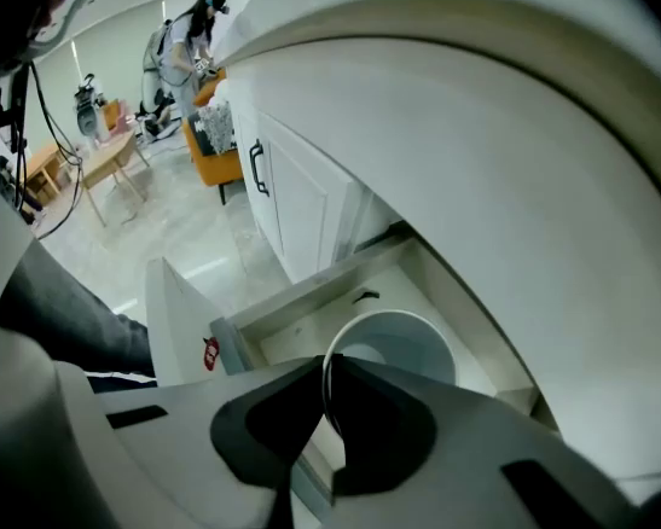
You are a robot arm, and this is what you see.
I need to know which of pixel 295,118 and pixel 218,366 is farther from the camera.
pixel 295,118
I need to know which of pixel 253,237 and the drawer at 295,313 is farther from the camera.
pixel 253,237
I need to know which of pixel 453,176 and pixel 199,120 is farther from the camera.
pixel 199,120
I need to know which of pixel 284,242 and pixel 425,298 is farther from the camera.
pixel 284,242
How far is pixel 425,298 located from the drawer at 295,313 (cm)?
16 centimetres
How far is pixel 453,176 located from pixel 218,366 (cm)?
17 centimetres
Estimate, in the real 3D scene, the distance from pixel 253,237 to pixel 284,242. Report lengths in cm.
63 centimetres
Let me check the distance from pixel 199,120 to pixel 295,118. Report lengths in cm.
95 centimetres
